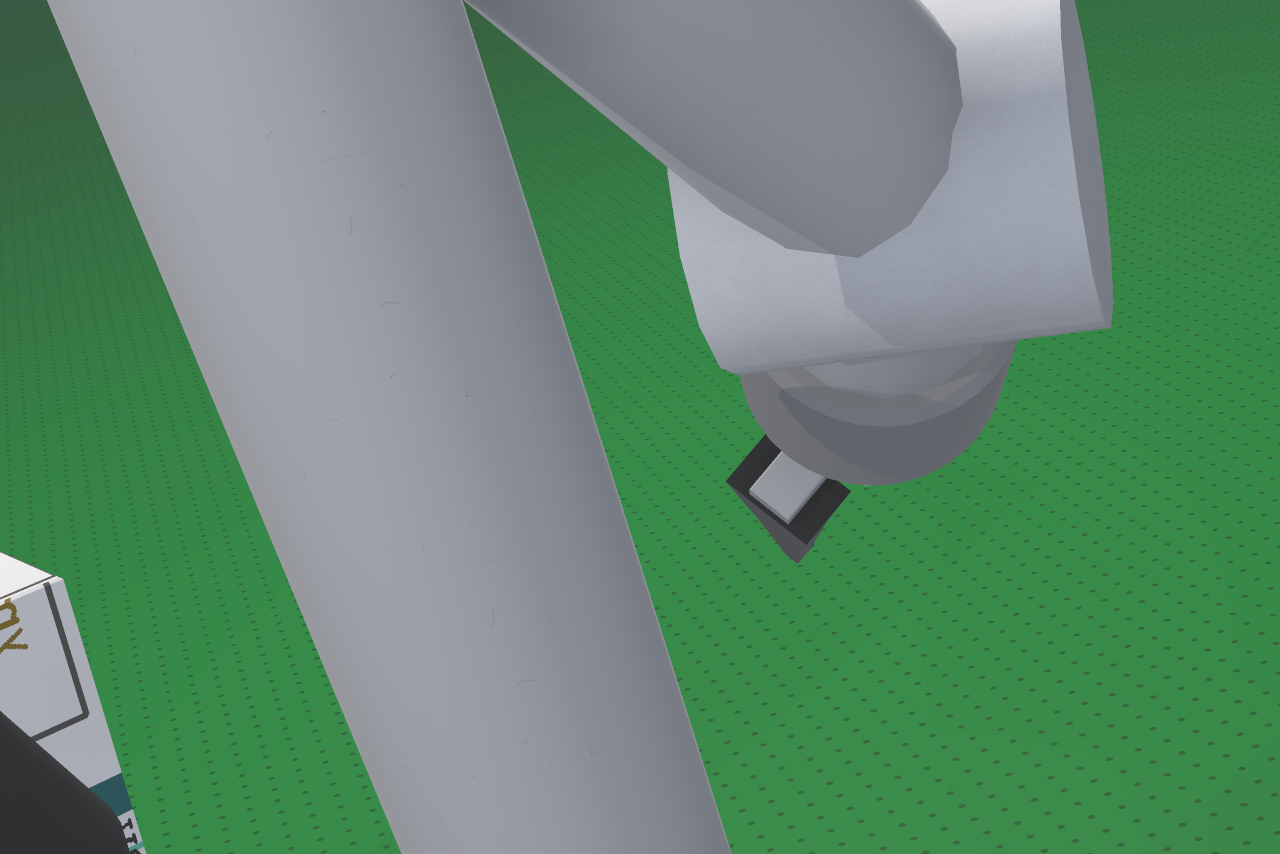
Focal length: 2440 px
**Question:** How far does the surface at 784,546 sit from the surface at 1258,22, in millimetres?
**Answer:** 1408

**Question:** Depth check: is the surface at 41,750 in front of the surface at 251,639 from the camera's point of view? Return a boolean.
**Answer:** True

**Question:** Camera distance of the surface at 1258,22, in millimetres?
**Answer:** 2035

**Question:** Who's farther from the camera here, the surface at 866,459 or the surface at 589,203?
**Answer:** surface at 589,203

**Question:** How far away from the viewer does the surface at 350,646 sit, in millimetres?
**Answer:** 413

